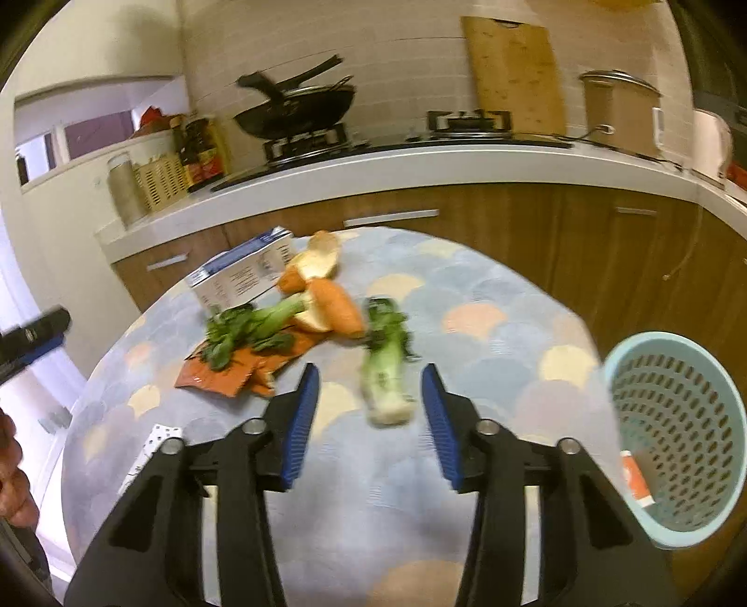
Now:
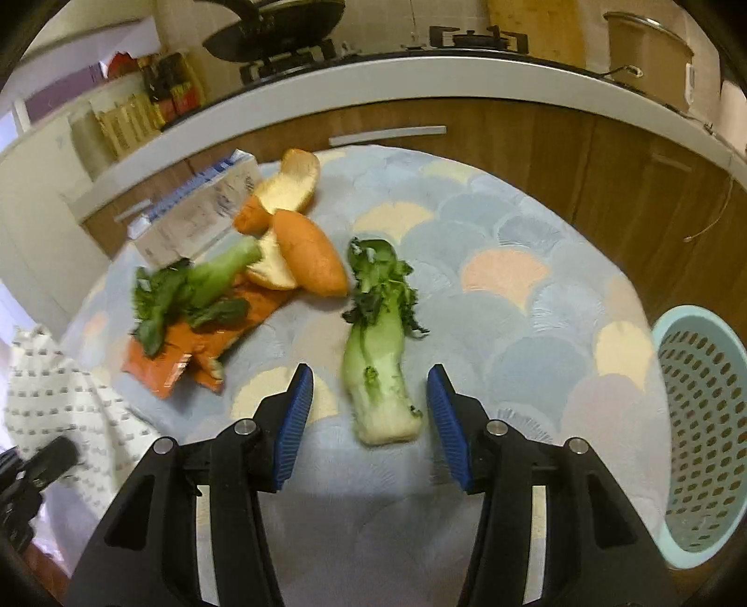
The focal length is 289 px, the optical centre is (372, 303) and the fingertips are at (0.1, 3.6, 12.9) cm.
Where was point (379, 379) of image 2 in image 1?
[386, 378]
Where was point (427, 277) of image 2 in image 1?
[419, 324]
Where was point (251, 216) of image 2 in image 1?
[291, 280]
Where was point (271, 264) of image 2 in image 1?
[311, 315]
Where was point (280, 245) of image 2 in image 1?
[317, 302]
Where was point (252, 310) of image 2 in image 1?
[297, 344]
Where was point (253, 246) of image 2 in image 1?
[298, 301]
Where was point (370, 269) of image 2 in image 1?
[381, 317]
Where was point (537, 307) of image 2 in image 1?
[495, 340]
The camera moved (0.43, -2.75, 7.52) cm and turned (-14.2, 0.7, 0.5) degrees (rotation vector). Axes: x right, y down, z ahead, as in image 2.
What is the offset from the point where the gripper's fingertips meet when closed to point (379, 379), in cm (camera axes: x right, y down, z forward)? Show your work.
Same point in image 1: (386, 378)
Lens distortion: small
Without the rotation = (386, 378) rotated by (14.2, -0.7, -0.5) degrees = (382, 305)
Disparity in y = 305 - 379 = -74 px
Pixels from centre = 305 - 303 = 2 px
Depth = (focal length * move down - pixels from centre * move ahead) / disparity = (289 * (-2.75) - 2 * 7.52) / (-74) = (-794.75 - 15.04) / (-74) = -809.79 / (-74) = 10.9 cm
Right of the camera = (x - centre x) * depth / focal length = (379 - 372) * 10.9 / 289 = 0.3 cm
Down from the camera = (y - centre y) * depth / focal length = (379 - 303) * 10.9 / 289 = 2.9 cm
From the fingertips = (right, down, depth) - fingertips = (0.3, 2.9, 10.9) - (0.1, 3.6, 12.9) = (0.2, -0.7, -2.0) cm
Between the fingers? maybe
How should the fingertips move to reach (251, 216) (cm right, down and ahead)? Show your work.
Same point in image 1: (291, 280)
Lens distortion: too large to triangulate
Depth by eye ~ 19.5 cm
Right of the camera ~ -9.0 cm
Down from the camera ~ -6.5 cm
From the fingertips = (right, down, depth) - fingertips = (-9.0, -6.5, 19.5) - (0.1, 3.6, 12.9) = (-9.1, -10.1, 6.6) cm
Between the fingers? no
